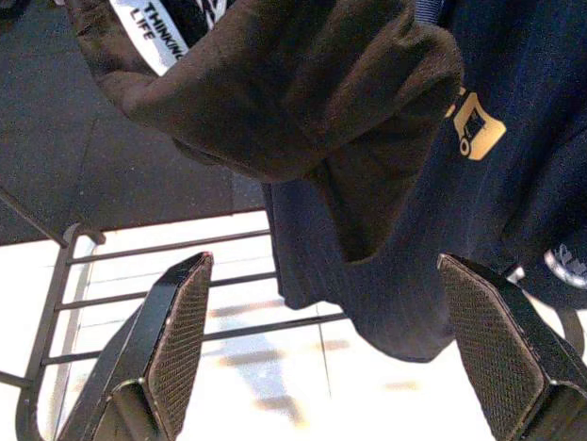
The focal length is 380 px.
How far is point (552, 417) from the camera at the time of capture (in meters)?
0.071

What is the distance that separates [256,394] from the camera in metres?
0.808

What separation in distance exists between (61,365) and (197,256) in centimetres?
92.9

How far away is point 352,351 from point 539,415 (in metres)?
0.815

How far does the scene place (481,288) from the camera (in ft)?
0.294

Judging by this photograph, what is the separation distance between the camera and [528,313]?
0.263ft

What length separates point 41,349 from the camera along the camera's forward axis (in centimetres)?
74.1

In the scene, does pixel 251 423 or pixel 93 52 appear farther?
pixel 251 423

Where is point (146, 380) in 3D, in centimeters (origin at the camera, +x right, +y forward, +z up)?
(-2.6, 6.9, -2.9)

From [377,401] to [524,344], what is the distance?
0.803 m

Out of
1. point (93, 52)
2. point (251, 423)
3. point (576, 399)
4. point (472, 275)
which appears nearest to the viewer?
point (576, 399)

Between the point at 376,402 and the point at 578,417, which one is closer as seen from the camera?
the point at 578,417

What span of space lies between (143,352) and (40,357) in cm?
84.1

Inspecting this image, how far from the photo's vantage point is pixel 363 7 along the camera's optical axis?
111 millimetres

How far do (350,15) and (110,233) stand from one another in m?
1.039

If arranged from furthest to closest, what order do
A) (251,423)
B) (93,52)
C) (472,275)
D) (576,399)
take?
(251,423), (93,52), (472,275), (576,399)

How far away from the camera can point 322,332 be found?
2.861 ft

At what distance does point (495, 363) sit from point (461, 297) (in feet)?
0.071

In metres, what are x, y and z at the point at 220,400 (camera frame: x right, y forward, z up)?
(-0.155, 0.805, -0.378)

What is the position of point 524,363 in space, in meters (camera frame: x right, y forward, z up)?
(0.044, 0.072, -0.027)

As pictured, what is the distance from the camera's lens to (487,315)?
0.087 m

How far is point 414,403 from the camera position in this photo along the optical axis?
2.550 ft

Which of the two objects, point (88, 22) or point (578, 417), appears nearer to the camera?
point (578, 417)
